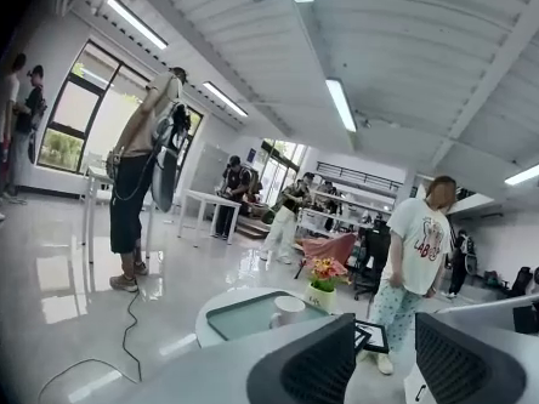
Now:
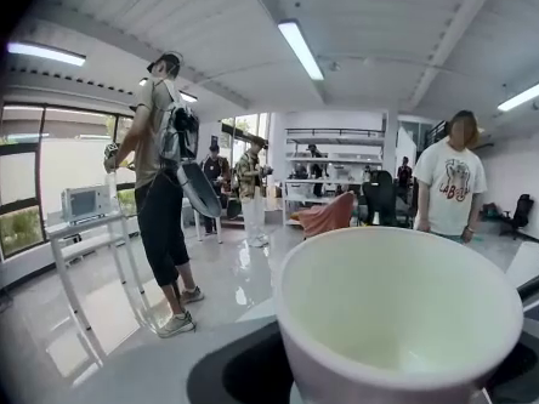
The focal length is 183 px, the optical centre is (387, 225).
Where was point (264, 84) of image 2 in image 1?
[307, 121]
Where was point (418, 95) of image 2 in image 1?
[435, 159]
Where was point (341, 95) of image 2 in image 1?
[369, 147]
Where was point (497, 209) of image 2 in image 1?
[497, 277]
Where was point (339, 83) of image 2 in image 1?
[368, 138]
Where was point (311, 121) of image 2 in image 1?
[341, 161]
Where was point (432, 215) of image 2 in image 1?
[404, 270]
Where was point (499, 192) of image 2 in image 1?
[502, 261]
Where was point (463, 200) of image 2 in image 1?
[434, 260]
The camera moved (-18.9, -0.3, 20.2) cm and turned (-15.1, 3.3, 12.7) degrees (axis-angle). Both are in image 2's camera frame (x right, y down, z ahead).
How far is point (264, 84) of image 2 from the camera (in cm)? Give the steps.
Match in image 1: (307, 121)
Lens distortion: too large to triangulate
Depth ≈ 250.2 cm
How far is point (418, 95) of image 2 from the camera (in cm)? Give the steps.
Match in image 1: (435, 159)
Lens distortion: too large to triangulate
Depth ≈ 298.7 cm
